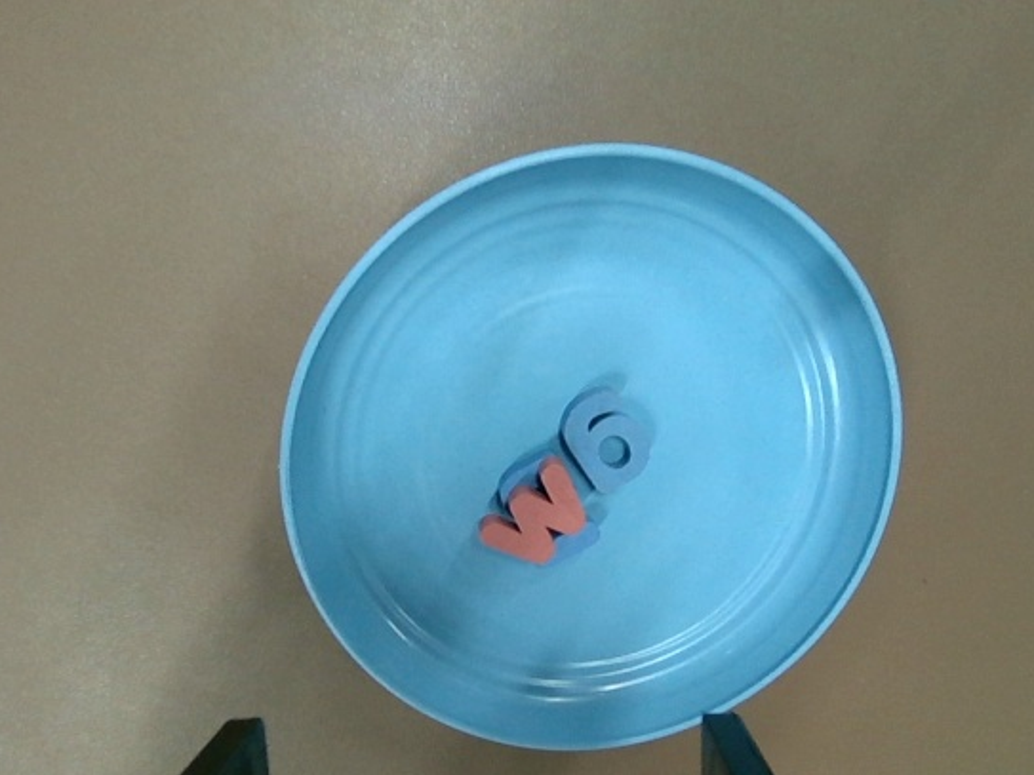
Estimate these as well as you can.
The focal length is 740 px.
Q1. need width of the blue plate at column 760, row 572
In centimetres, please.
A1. 19.4 cm

